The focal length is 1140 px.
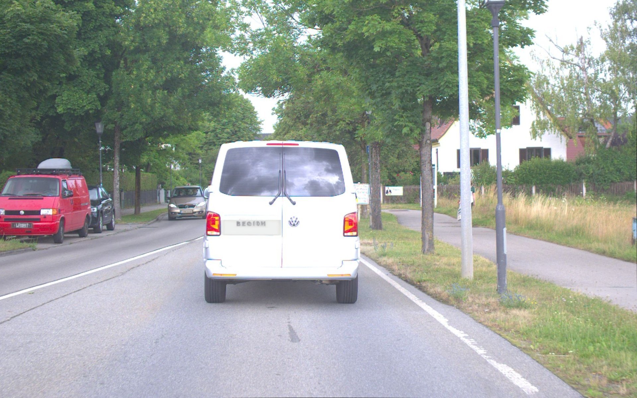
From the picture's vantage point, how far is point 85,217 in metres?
32.4

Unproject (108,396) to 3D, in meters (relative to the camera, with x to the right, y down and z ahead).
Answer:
(-1.45, 1.40, 7.95)

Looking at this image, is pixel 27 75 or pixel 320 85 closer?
pixel 27 75

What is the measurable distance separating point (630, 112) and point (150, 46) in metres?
30.4

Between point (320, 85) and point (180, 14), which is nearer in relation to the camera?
point (320, 85)

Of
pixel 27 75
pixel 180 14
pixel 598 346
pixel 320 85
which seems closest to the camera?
pixel 598 346

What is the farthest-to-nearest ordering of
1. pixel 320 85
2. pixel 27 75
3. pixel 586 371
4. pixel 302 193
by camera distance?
pixel 320 85 → pixel 27 75 → pixel 302 193 → pixel 586 371

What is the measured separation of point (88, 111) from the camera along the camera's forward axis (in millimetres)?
44713

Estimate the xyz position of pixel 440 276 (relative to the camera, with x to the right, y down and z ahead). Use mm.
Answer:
(1911, 1247, 17479)

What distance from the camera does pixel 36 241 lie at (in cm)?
2800

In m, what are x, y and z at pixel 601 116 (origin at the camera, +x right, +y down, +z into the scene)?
(16.33, -4.45, 65.15)

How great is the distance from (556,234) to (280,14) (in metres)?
10.0

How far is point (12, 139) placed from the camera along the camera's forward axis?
87.0 feet

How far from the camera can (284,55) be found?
3177 centimetres

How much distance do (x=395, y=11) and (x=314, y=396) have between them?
13.5 meters

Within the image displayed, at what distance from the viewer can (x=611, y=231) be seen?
2662 centimetres

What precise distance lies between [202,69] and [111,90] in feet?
14.0

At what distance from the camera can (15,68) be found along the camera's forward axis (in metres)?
27.4

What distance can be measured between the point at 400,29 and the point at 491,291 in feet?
21.3

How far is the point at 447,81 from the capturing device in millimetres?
20625

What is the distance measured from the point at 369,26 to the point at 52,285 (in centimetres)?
746

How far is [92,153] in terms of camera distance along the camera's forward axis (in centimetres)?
5958

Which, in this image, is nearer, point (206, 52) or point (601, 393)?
point (601, 393)
